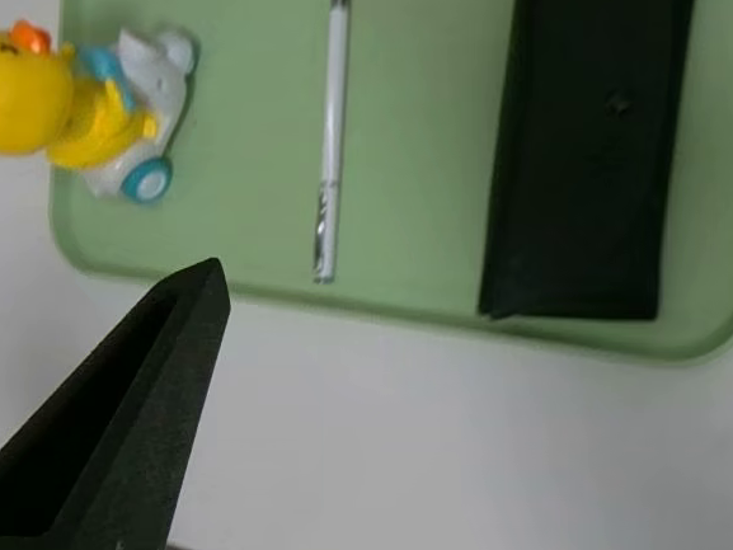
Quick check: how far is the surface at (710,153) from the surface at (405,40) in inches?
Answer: Roughly 6.0 inches.
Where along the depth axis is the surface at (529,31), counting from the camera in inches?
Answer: Roughly 12.6 inches.
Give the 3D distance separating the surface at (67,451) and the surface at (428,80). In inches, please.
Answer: Roughly 12.7 inches.
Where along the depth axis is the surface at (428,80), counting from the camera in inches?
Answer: Roughly 15.2 inches.
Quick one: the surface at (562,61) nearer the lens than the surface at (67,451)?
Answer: No.
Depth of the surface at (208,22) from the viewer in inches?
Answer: Roughly 17.8 inches.
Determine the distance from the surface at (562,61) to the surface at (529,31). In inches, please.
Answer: Roughly 0.7 inches.
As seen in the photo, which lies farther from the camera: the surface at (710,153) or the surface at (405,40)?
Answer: The surface at (405,40).
